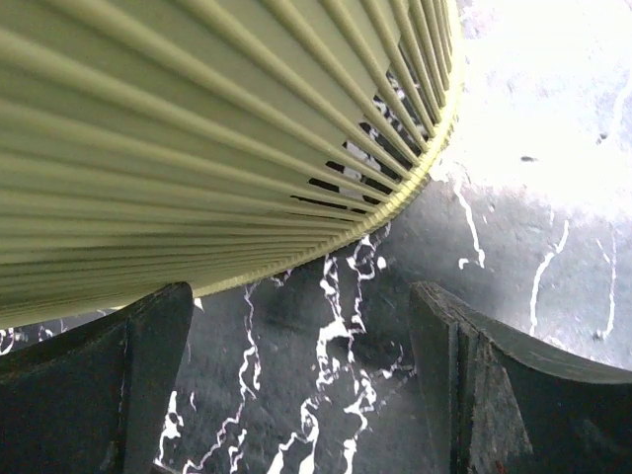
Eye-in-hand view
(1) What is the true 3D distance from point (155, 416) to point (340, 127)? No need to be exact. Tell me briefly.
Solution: ~0.09 metres
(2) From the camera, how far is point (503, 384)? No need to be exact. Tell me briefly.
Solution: 0.07 metres, roughly.
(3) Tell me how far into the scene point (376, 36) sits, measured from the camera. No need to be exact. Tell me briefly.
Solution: 0.10 metres, roughly.
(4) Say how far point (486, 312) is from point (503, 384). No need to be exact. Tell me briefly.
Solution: Around 0.12 metres.
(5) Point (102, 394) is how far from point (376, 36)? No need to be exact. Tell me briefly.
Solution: Best guess: 0.10 metres.
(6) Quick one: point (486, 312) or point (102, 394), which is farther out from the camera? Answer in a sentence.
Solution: My answer is point (486, 312).
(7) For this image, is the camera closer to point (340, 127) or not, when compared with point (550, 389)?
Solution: No.
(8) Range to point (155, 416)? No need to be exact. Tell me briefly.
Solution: Roughly 0.11 metres from the viewpoint.
